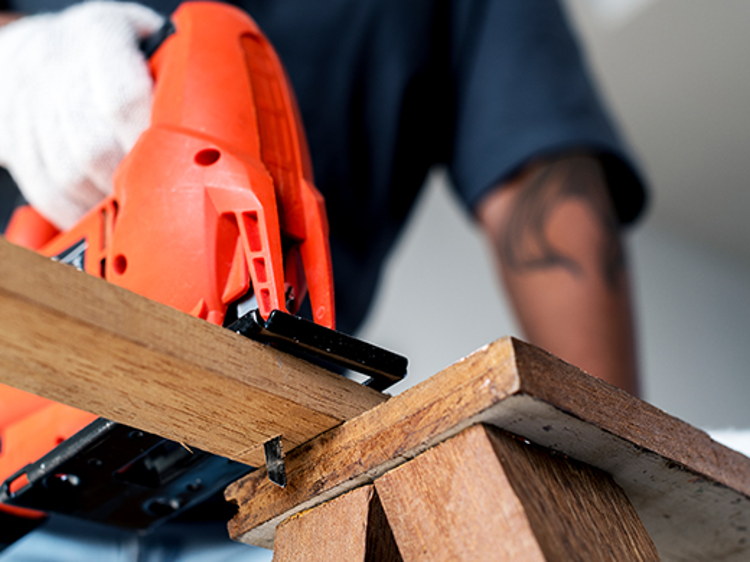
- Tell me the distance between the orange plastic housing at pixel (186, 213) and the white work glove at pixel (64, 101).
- 11.5 centimeters
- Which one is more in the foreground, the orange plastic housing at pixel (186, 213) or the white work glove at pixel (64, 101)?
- the orange plastic housing
